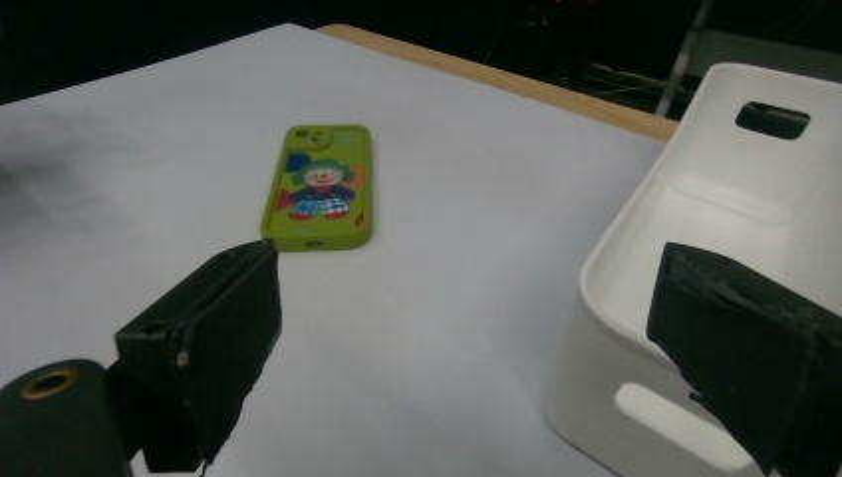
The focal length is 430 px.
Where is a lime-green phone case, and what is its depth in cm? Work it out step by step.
Position in the image: (316, 213)
Endpoints: (273, 187), (370, 187)
Size in the image = 370 - 273 = 97 px
Real size ≈ 7.3 cm
Distance = focal length · real size / size in the image = 430 · 7.3 / 97 = 32.4 cm
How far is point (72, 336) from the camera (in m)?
0.242
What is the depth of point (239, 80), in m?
0.493
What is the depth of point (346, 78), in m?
0.501
